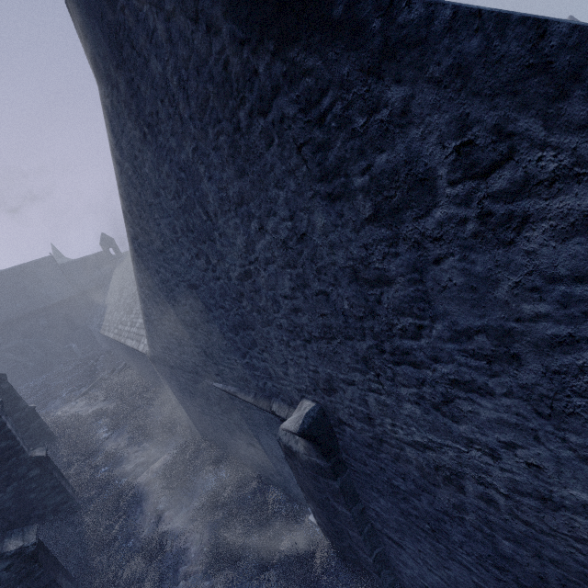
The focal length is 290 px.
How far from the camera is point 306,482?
4445mm

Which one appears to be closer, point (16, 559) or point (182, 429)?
point (16, 559)

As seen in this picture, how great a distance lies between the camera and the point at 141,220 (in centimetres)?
527

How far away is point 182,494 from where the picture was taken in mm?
7590

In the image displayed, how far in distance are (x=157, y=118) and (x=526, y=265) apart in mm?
3977

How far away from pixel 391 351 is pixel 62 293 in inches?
1859

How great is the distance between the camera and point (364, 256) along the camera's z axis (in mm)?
2072

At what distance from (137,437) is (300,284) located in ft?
37.3

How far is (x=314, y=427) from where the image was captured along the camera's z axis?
346 centimetres

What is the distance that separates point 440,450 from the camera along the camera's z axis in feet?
7.73

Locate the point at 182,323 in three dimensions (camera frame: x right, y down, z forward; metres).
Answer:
(-2.34, 0.63, 6.17)

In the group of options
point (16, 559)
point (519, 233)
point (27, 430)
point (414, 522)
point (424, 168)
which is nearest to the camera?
point (519, 233)

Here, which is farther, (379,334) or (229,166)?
(229,166)

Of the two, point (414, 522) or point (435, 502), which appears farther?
point (414, 522)

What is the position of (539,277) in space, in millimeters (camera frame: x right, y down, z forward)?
(1130, -78, 1352)

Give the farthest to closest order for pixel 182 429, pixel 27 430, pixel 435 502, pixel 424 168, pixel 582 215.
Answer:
pixel 27 430
pixel 182 429
pixel 435 502
pixel 424 168
pixel 582 215

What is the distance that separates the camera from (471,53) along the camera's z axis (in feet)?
4.03

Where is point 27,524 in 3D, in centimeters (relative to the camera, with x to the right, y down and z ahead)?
(-722, 623, 795)

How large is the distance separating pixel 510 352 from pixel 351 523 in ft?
11.9

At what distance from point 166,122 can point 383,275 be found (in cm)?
312

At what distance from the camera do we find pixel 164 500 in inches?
306

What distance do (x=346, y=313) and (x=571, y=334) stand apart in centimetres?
140

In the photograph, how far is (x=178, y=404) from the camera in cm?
987
